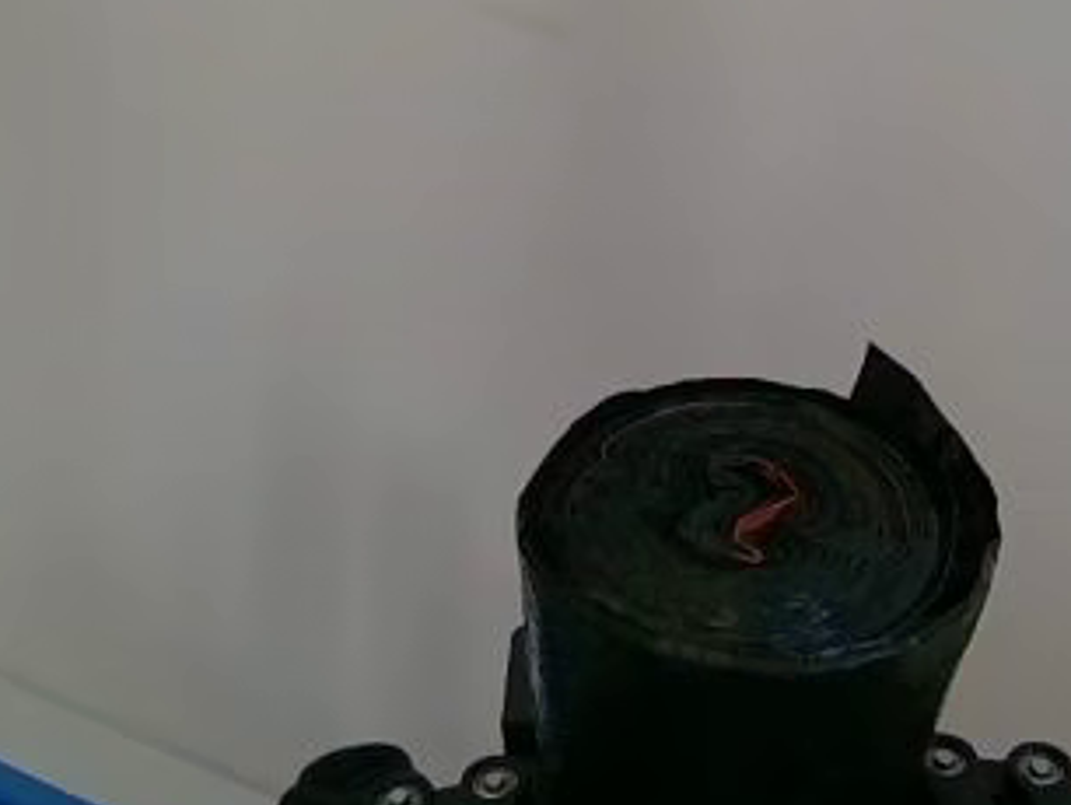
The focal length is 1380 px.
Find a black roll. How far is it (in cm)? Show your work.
Location: (757, 558)
Edges: (536, 682), (971, 631)
Apparent size = sqrt((971 - 536)^2 + (682 - 631)^2) = 438 px
Real size: about 3.8 cm
Distance = focal length * real size / apparent size = 1380 * 3.8 / 438 = 12.0 cm
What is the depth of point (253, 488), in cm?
57.7
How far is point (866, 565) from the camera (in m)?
0.117
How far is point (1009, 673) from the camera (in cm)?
43.3
